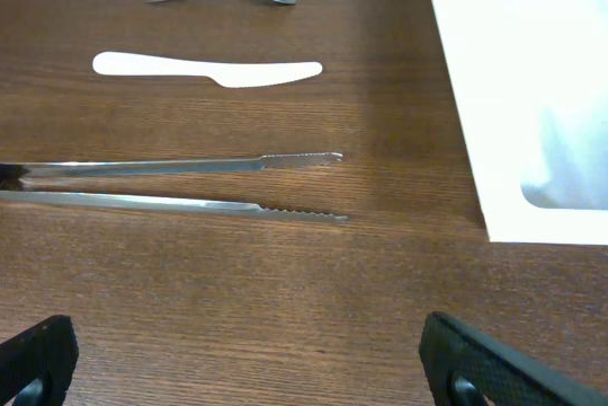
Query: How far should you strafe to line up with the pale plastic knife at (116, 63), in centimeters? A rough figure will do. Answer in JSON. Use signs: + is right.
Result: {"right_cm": -11}
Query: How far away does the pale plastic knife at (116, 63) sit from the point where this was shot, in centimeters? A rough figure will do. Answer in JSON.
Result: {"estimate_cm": 29}
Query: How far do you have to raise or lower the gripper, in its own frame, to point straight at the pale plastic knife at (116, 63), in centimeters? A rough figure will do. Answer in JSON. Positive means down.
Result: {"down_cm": -5}
